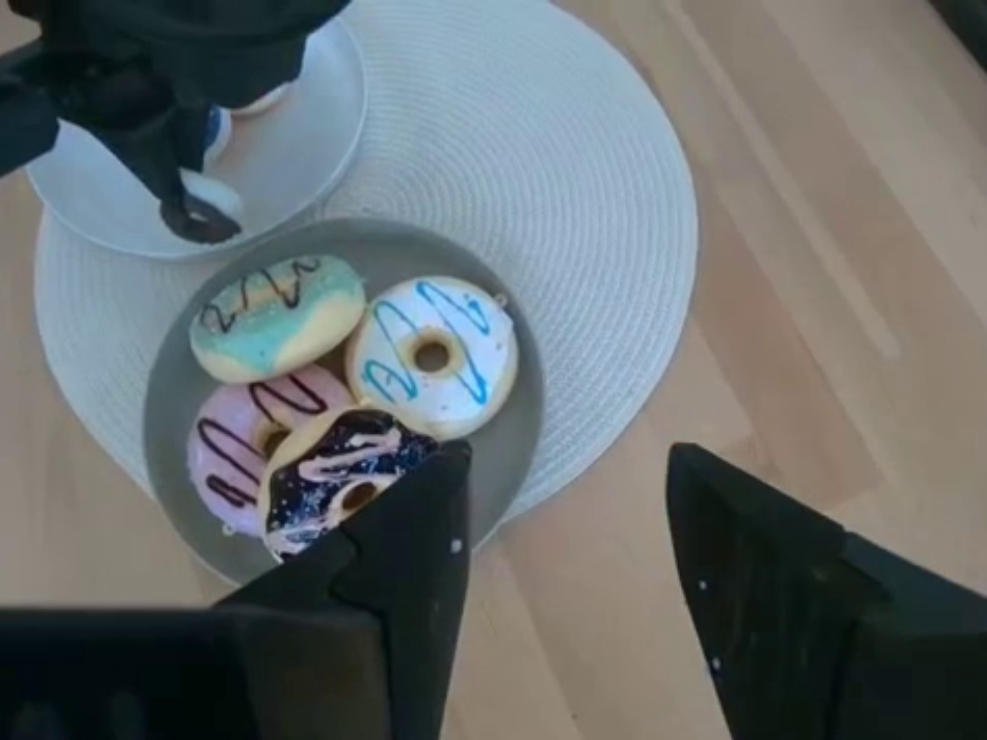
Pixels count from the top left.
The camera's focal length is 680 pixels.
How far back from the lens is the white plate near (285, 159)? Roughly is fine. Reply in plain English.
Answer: Judging by eye, the white plate near (285, 159) is 39 cm from the camera.
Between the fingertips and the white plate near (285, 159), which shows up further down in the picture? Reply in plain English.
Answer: In the picture, the fingertips appear further down.
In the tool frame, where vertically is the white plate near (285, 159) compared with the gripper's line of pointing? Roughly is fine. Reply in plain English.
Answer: To bring the jaws onto the white plate near (285, 159) vertically in the wrist view, the gripper should travel 4 cm up.
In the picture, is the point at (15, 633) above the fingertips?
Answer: No.
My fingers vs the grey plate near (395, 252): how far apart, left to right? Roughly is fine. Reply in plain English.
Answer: The left-right offset of the grey plate near (395, 252) with respect to the end effector is 7 cm left.
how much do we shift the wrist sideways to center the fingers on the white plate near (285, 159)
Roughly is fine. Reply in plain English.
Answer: The side offset from the fingertips to the white plate near (285, 159) works out to 14 cm left.
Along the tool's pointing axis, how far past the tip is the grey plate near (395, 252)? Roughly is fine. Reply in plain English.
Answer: Only counting the approach direction, the grey plate near (395, 252) is forward of the fingertip plane by 27 cm.
